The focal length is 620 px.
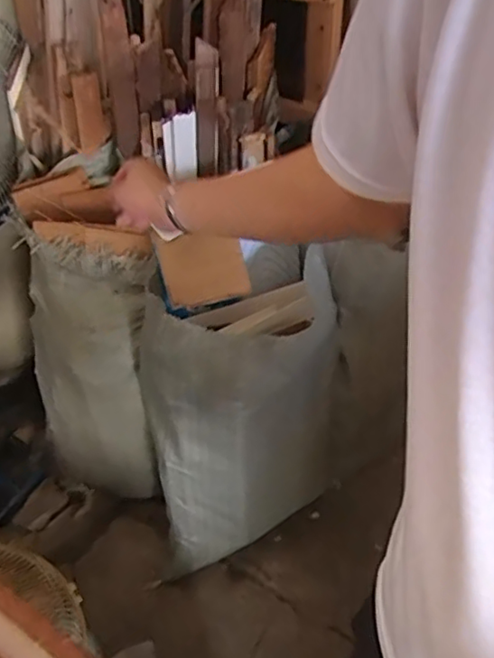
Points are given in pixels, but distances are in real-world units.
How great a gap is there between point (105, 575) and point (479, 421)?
120.6cm

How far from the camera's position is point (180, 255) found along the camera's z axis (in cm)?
94.4

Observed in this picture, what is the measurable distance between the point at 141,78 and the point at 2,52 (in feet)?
0.963

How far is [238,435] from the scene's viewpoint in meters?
1.074

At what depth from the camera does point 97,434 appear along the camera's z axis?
1293 mm

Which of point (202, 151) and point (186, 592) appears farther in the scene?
point (186, 592)

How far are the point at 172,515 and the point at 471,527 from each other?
3.049 ft

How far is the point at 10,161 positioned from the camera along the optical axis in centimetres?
122.1

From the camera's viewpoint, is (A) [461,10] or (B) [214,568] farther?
(B) [214,568]

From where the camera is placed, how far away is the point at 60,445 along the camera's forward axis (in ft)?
4.416

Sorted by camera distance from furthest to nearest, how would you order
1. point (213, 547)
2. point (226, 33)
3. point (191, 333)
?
point (213, 547) → point (226, 33) → point (191, 333)

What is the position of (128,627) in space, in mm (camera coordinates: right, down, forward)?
(-241, 607, 1256)

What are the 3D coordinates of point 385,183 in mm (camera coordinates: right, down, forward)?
(79, -84, 355)

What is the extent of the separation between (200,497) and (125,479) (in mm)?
316

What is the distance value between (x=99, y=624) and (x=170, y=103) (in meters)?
1.035

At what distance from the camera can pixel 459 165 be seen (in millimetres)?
256

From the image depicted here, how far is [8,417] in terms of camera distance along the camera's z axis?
4.694ft

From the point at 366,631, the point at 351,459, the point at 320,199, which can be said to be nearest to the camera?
the point at 320,199

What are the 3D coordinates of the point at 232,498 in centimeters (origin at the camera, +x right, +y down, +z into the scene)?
(-2.8, 31.7, 115.4)

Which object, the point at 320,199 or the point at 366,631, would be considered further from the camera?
the point at 366,631

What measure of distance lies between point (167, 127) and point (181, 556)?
0.872 m

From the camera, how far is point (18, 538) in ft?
4.401

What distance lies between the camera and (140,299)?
1069 mm
